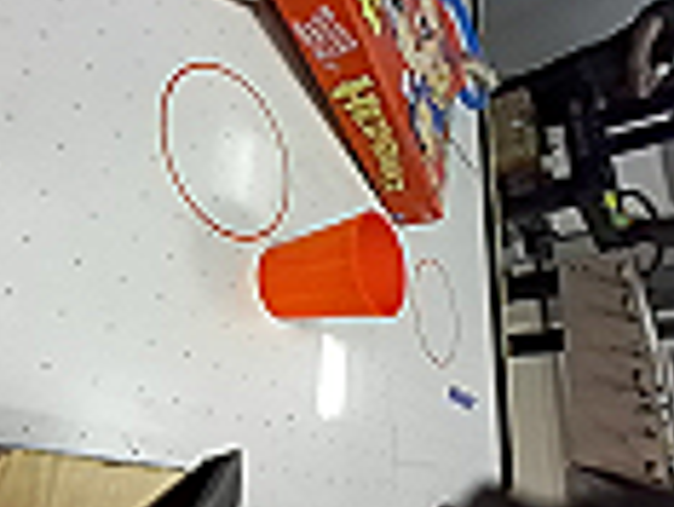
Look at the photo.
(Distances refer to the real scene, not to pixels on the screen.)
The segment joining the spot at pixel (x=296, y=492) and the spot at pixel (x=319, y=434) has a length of 2 in.
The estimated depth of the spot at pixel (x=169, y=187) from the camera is 12 in.
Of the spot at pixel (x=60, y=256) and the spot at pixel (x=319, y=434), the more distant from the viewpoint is the spot at pixel (x=319, y=434).
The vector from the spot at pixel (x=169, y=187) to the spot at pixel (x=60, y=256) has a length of 3 in.
